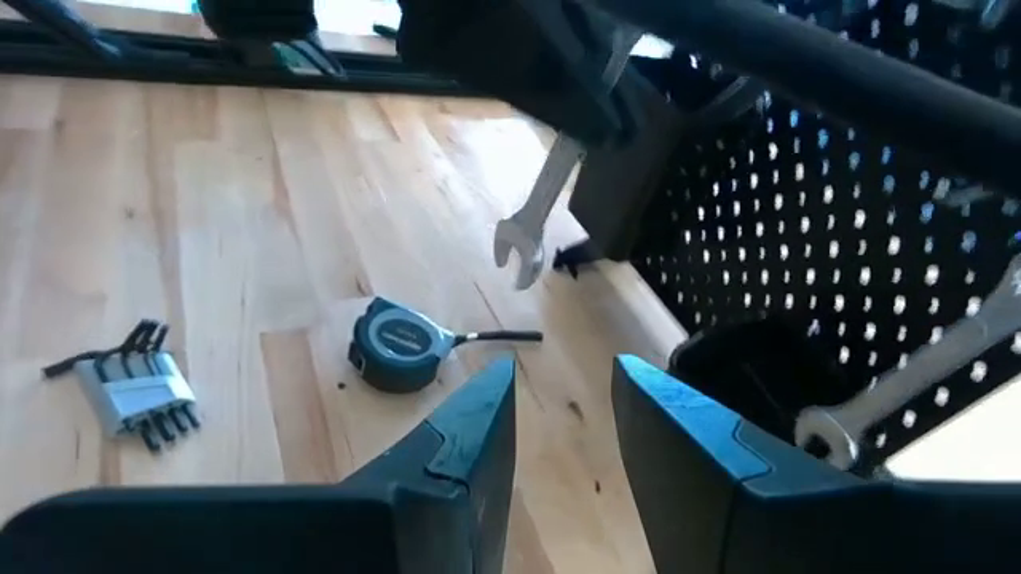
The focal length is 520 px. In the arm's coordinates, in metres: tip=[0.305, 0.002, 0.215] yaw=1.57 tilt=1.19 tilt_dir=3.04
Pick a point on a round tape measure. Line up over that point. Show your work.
Round tape measure: pixel (401, 346)
Going straight down, the gripper lands: below the image
Error right in the image ≈ -0.043 m
Error up in the image ≈ 0.158 m
Image right, in the arm's axes = (cos(yaw), sin(yaw)) = (cos(1.57), sin(1.57)) = (0.001, 1.000)
Image up, in the arm's axes = (-sin(yaw), cos(yaw)) = (-1.000, 0.001)
Move = error right × image right + error up × image up = -0.043 × (0.001, 1.000) + 0.158 × (-1.000, 0.001) = (-0.158, -0.043) m
Goal = tip + move = (0.305, 0.002) + (-0.158, -0.043) = (0.147, -0.041) m
Distance to move = √((-0.158)² + (-0.043)²) = 0.164 m
Already lined up (within 0.02 m)? 0.164 ≥ 0.02, so no
